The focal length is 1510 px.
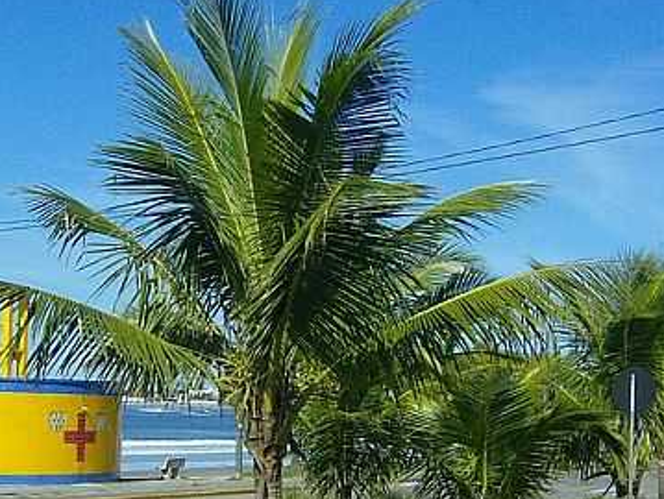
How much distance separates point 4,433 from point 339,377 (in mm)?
24057

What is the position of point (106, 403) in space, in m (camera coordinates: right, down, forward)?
(-5.97, 4.08, 39.52)

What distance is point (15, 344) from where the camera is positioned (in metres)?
13.9

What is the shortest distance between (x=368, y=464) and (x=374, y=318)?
22.3 feet

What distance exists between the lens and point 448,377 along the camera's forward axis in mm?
15562

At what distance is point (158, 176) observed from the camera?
1366 cm

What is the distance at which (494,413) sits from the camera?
17716mm

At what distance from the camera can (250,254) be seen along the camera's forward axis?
44.8 feet

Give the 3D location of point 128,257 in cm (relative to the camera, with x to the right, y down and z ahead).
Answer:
(-194, 8, 1433)

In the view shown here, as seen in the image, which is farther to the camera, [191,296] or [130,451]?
[130,451]

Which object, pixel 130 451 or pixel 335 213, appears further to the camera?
pixel 130 451

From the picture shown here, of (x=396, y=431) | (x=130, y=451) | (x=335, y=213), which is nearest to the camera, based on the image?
(x=335, y=213)

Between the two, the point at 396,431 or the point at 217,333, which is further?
the point at 396,431

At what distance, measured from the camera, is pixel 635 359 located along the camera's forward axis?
23531mm

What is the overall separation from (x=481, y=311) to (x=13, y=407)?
24.5 metres

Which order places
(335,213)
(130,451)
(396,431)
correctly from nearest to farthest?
1. (335,213)
2. (396,431)
3. (130,451)

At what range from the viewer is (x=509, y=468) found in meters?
17.8

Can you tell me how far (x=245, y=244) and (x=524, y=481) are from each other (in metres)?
6.14

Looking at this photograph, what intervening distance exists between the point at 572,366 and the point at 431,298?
9.18 metres

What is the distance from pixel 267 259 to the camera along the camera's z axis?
13.5 metres

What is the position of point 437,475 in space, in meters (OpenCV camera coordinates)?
(1.30, 2.79, 18.49)

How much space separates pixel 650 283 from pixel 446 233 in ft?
33.3

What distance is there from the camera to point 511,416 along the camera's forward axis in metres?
17.8
